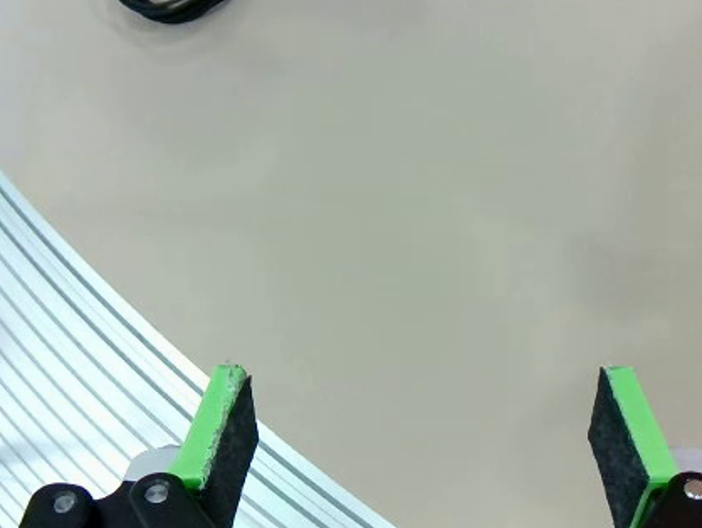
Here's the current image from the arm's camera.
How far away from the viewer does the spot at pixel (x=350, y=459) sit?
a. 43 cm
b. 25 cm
a
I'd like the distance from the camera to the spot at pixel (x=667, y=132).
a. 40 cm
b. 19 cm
a
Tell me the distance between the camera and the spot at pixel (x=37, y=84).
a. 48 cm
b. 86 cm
a
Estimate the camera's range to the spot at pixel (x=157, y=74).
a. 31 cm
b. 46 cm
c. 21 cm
b
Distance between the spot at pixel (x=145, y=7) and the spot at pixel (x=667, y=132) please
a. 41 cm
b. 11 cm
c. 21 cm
a
